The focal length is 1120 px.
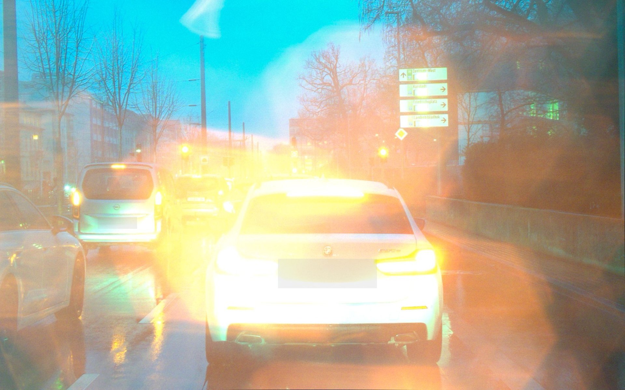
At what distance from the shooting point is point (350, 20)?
4077 centimetres

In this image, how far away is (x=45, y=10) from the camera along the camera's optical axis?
29.0 metres

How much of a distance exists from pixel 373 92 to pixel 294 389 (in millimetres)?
41274

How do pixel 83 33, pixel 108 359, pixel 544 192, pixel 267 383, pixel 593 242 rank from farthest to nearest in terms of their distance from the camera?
pixel 83 33 > pixel 544 192 > pixel 108 359 > pixel 593 242 > pixel 267 383

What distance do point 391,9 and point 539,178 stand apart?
1396 centimetres

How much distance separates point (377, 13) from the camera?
40.7 m

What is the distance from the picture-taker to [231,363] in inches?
306

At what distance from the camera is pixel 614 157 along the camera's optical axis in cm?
2152

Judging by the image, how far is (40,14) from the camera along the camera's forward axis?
29099 millimetres

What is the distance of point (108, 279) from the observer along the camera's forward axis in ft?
66.9

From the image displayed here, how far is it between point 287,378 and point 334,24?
111 feet

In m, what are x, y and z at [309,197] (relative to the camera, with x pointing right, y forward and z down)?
(-0.01, 8.14, 0.05)

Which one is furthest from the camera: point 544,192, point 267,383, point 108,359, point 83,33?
point 83,33

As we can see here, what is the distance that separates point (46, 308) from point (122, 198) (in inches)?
427

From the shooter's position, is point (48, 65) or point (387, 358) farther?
point (48, 65)

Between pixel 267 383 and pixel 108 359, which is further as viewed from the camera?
pixel 108 359

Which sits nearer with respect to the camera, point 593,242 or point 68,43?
point 593,242

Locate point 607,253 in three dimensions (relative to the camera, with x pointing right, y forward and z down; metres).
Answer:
(4.34, 16.26, 0.91)

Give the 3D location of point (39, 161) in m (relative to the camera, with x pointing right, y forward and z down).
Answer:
(-4.95, 20.37, -0.54)

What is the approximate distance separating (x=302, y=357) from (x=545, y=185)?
61.0 feet

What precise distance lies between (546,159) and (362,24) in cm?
1644

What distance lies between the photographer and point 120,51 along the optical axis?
3901cm

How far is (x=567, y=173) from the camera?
77.9 ft
